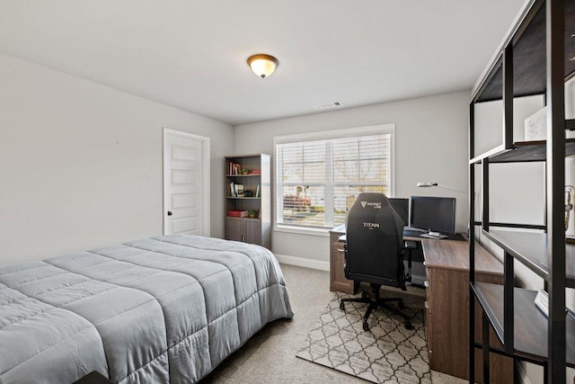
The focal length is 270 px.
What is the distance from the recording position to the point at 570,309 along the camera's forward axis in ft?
3.92

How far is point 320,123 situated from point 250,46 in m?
2.19

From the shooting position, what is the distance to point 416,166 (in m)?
3.58

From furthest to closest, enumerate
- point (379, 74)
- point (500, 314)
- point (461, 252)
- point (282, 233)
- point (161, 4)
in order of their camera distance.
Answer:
point (282, 233)
point (379, 74)
point (461, 252)
point (161, 4)
point (500, 314)

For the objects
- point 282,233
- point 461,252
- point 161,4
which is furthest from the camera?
point 282,233

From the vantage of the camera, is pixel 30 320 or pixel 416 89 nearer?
pixel 30 320

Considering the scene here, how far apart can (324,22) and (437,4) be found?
735mm

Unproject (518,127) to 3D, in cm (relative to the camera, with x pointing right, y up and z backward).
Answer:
(178, 50, -206)

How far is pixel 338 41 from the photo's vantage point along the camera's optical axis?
2193 mm

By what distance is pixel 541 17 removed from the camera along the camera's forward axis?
87 centimetres

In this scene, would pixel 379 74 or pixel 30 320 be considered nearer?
pixel 30 320

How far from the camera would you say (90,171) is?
3.03 meters

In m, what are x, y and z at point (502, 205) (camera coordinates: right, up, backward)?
(1.81, -0.11, -2.25)

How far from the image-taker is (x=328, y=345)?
2.23 meters

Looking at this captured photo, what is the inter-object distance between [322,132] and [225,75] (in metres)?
1.88

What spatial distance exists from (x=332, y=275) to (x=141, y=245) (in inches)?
88.6

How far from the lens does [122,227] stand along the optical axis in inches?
131

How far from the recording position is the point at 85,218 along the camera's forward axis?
298 centimetres

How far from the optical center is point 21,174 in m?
2.52

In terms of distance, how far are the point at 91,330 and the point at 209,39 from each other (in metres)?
2.11

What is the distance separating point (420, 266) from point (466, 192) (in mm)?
1130

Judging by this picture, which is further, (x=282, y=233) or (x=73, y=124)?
(x=282, y=233)

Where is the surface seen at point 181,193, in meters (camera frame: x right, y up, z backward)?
(-1.67, -0.03, -4.19)
